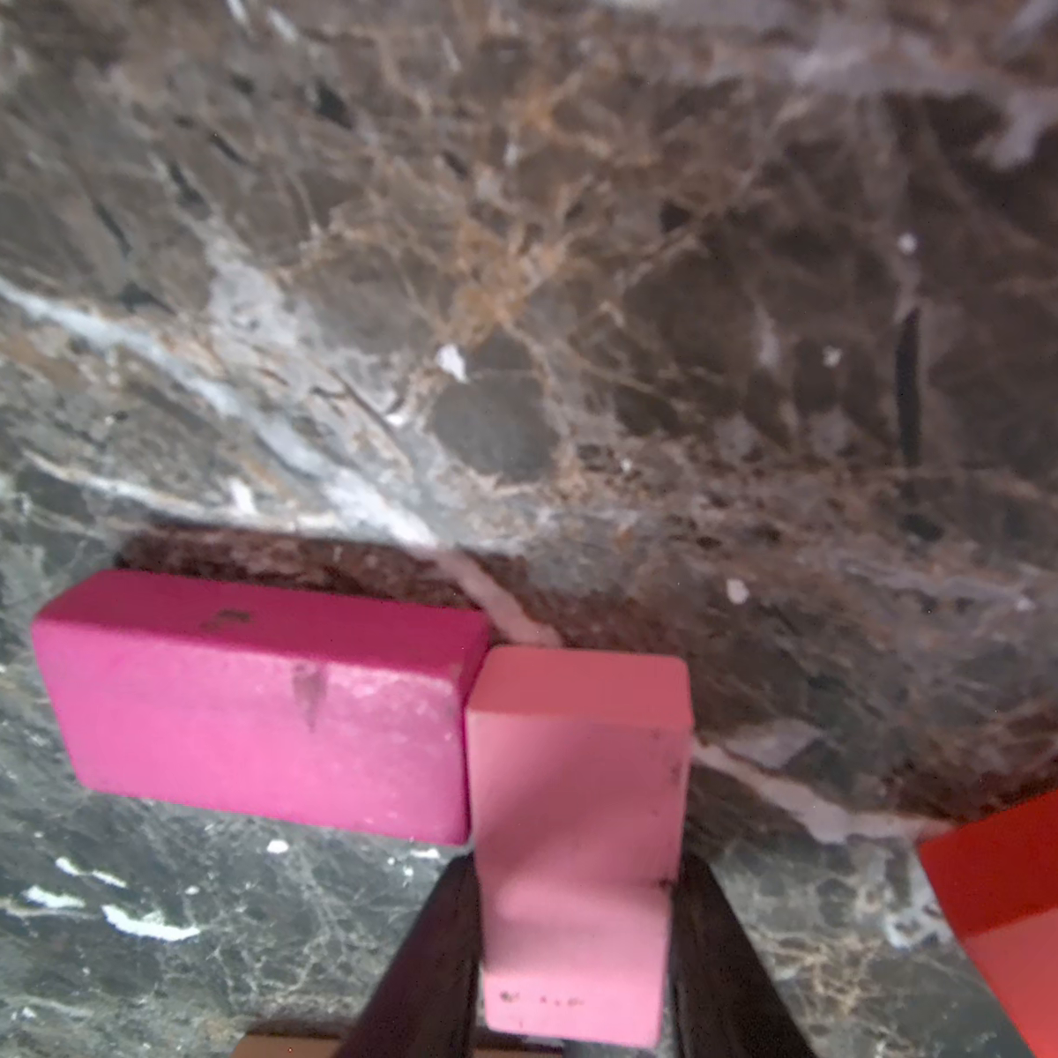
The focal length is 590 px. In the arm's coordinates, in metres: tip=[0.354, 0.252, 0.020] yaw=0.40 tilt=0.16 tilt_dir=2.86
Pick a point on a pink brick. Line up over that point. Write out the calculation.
Pink brick: pixel (577, 797)
Going straight down, the gripper lands at: (571, 881)
Gap right in the picture ≈ 0.002 m
Gap up in the picture ≈ 0.024 m
Picture right, in the arm's axes = (cos(yaw), sin(yaw)) = (cos(0.40), sin(0.40)) = (0.921, 0.389)
Picture up, in the arm's axes = (-sin(yaw), cos(yaw)) = (-0.389, 0.921)
Move = gap right * picture right + gap up * picture up = 0.002 * (0.921, 0.389) + 0.024 * (-0.389, 0.921) = (-0.007, 0.023) m
Goal = tip + move = (0.354, 0.252) + (-0.007, 0.023) = (0.347, 0.275) m
Length of the move = sqrt((-0.007)^2 + 0.023^2) = 0.024 m
Lined up before moving (within 0.02 m)? 0.024 >= 0.02, so no
